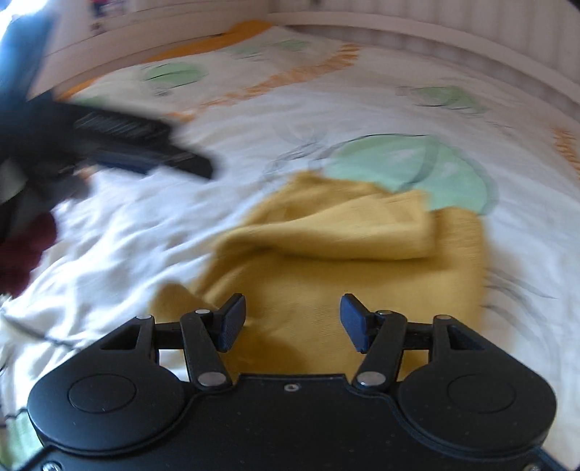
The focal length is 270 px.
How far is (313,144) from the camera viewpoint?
1.254 ft

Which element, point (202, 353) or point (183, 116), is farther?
point (183, 116)

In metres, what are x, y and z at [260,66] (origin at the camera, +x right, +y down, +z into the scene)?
(-0.093, -0.482, 0.660)

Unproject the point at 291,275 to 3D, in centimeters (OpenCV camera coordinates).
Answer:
(-0.1, 3.0, 20.1)

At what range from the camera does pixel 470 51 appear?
653mm

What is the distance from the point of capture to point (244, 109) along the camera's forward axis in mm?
481

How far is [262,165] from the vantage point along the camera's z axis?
33.1 centimetres

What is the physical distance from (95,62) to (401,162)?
3.032 feet

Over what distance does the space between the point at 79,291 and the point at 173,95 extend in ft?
1.767

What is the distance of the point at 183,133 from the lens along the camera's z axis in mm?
406

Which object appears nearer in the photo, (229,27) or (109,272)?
(109,272)

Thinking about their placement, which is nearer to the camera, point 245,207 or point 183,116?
point 245,207

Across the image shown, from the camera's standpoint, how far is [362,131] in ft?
1.372

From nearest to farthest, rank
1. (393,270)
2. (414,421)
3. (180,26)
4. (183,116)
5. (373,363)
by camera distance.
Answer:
(414,421), (373,363), (393,270), (183,116), (180,26)

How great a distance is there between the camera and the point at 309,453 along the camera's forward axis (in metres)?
0.037

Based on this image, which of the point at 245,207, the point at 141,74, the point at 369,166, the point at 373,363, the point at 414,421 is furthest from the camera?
the point at 141,74

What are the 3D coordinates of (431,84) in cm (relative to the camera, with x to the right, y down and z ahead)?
(44.7, -48.9, 69.2)

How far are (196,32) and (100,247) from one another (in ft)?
3.268

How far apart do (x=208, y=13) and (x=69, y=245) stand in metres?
1.063

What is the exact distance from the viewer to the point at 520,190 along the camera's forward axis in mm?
290

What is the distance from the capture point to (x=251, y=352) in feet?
0.509

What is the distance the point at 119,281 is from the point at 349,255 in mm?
195

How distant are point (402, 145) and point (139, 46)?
906 mm
